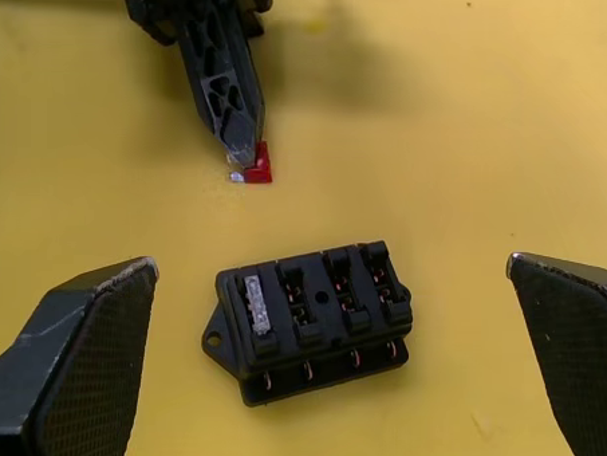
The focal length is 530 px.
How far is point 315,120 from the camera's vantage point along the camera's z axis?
0.828 feet

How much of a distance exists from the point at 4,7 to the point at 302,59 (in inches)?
5.84

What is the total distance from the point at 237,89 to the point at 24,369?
17.6 centimetres

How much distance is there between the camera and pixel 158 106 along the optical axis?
237 mm

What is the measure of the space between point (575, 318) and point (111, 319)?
0.072 m

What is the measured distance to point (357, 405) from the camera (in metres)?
0.194

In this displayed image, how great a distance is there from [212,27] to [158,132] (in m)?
0.051

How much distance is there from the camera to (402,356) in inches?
7.66

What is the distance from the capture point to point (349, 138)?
0.251 meters

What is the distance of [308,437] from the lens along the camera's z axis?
18.6 centimetres

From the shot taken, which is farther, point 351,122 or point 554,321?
point 351,122

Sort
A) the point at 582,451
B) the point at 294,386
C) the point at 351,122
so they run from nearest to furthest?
the point at 582,451 → the point at 294,386 → the point at 351,122

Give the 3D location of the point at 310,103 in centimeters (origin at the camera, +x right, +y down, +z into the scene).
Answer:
(0.3, -6.1, 25.6)

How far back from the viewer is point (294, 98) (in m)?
0.256

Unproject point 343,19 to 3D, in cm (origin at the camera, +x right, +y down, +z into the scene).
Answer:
(2.2, -11.4, 28.6)

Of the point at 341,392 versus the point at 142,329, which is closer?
the point at 142,329

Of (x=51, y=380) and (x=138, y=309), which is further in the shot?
(x=138, y=309)

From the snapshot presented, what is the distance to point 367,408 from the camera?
0.195 meters

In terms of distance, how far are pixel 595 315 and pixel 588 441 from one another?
0.066 feet

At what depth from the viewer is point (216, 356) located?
0.184 meters

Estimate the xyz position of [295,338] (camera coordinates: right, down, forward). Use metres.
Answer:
(-0.003, 0.037, 0.176)

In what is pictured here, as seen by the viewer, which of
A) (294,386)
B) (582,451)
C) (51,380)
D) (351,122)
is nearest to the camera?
(51,380)
